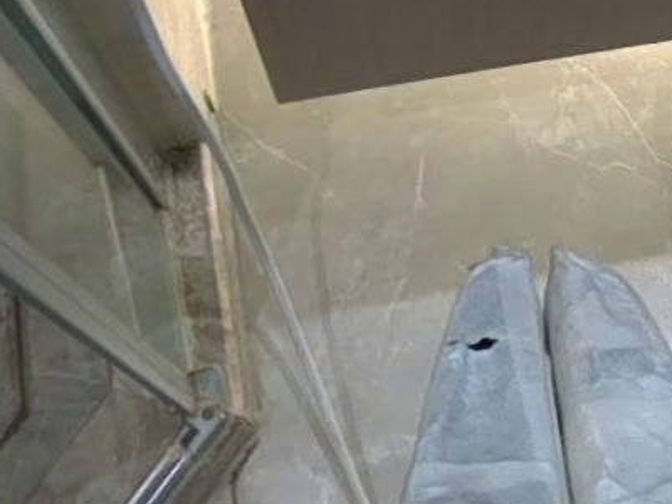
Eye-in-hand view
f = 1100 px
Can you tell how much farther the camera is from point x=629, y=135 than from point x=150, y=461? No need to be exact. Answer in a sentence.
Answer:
Behind point x=150, y=461, at a greater camera distance, sits point x=629, y=135, by 97 millimeters.
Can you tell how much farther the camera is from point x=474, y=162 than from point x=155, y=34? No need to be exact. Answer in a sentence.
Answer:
Behind point x=155, y=34, at a greater camera distance, sits point x=474, y=162, by 134 millimeters.
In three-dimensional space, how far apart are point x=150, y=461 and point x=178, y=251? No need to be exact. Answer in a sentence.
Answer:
A string stretched from point x=150, y=461 to point x=178, y=251 would measure 115 millimeters.
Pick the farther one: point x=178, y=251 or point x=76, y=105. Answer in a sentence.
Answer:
Looking at point x=178, y=251 and point x=76, y=105, the one further back is point x=178, y=251.
